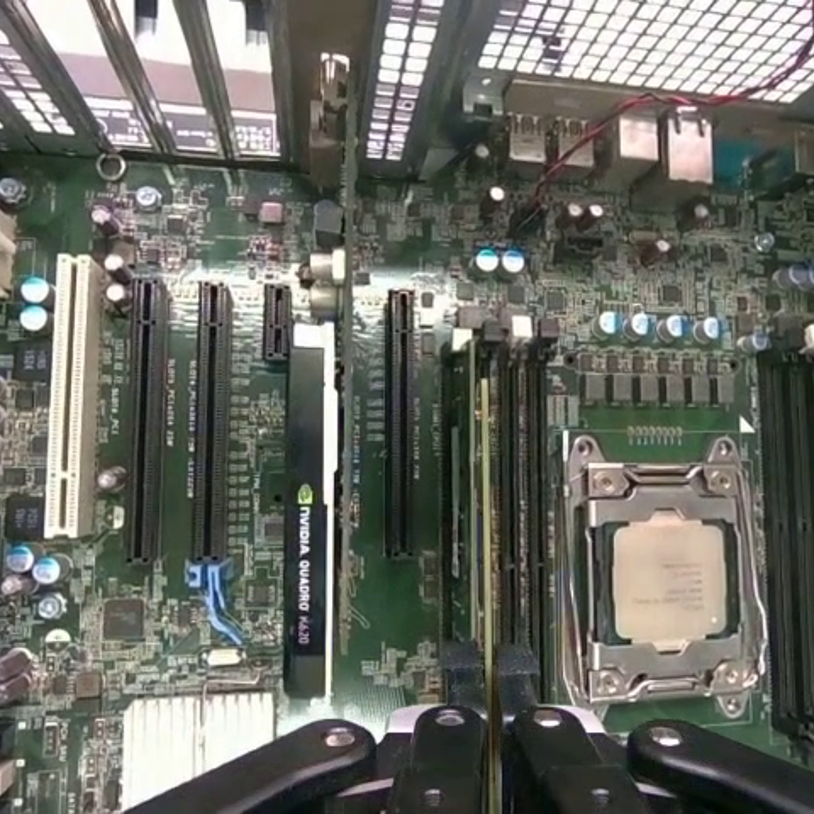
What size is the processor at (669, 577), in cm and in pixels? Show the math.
Real size ≈ 4.8 cm
Edges: (669, 511), (669, 648)
Size in the image = 648 − 511 = 137 px
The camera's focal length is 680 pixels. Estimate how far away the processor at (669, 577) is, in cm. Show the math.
Distance = focal length × real size ÷ size in the image = 680 × 4.8 ÷ 137 = 23.8 cm
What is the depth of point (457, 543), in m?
0.22
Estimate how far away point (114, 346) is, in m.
0.21
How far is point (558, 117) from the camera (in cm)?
23.2
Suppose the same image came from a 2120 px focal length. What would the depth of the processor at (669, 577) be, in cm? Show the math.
Distance = focal length × real size ÷ size in the image = 2120 × 4.8 ÷ 137 = 74.3 cm
